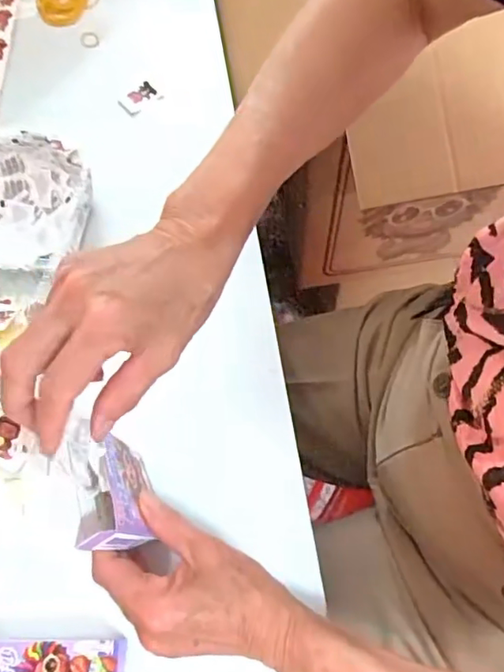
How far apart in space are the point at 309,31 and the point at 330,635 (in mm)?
336

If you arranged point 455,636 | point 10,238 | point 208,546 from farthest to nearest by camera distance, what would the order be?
point 10,238 → point 455,636 → point 208,546

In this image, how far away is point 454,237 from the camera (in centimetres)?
85.9

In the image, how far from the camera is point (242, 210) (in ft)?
0.987

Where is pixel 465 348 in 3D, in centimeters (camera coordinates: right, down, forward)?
(13.5, 0.8, 35.6)

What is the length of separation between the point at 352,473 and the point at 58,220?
14.36 inches

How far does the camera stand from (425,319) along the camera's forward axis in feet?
1.436

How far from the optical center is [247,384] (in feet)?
1.642

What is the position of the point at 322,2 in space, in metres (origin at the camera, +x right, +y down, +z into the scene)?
(0.038, -0.179, 0.309)

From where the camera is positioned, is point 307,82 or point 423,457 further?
point 423,457

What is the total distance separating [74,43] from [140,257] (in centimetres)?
44.1

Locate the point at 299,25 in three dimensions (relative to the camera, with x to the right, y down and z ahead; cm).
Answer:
(2.6, -17.0, 31.4)

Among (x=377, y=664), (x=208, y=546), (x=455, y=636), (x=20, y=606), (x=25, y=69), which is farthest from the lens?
(x=25, y=69)

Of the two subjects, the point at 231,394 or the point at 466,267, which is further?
the point at 231,394

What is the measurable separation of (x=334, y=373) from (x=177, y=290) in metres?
0.297

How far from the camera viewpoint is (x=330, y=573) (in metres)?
0.476

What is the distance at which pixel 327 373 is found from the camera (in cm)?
55.1

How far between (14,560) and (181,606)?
0.488 ft

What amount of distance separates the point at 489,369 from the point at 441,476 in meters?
0.091

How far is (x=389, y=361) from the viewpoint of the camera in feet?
1.703

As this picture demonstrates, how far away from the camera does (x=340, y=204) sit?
794mm

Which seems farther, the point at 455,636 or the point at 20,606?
the point at 455,636

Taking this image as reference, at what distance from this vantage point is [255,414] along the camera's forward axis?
1.621 feet
